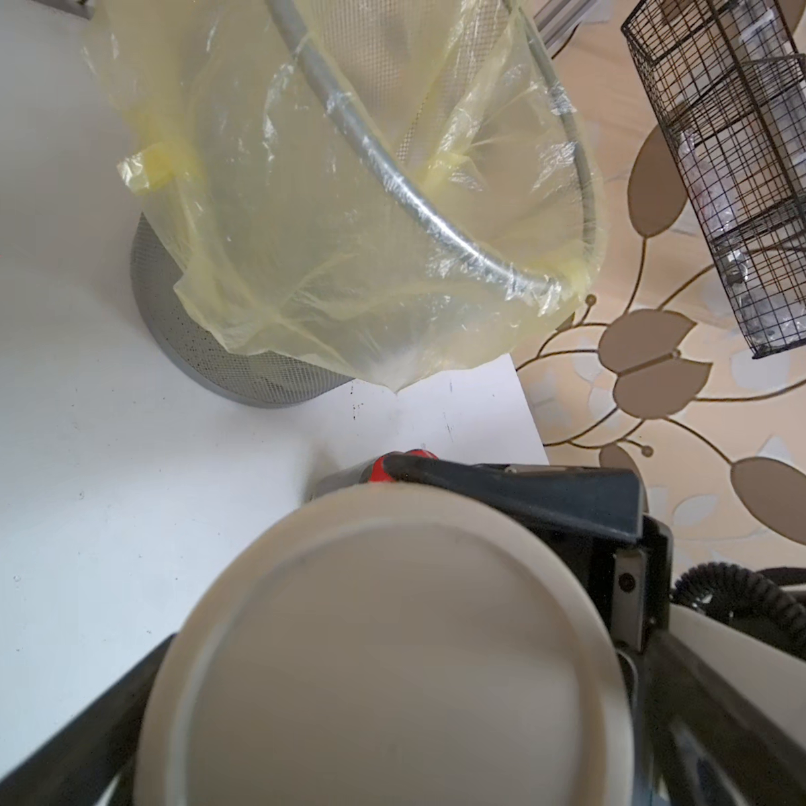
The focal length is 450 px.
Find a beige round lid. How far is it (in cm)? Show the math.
Position in the image: (425, 690)
Opposite edges: (172, 644), (610, 644)
Size in the image = 610 - 172 = 438 px
Physical size ~ 7.2 cm
Distance = focal length * physical size / size in the image = 450 * 7.2 / 438 = 7.4 cm
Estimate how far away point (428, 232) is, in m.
0.18
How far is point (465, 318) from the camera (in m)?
0.23
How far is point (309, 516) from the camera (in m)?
0.07
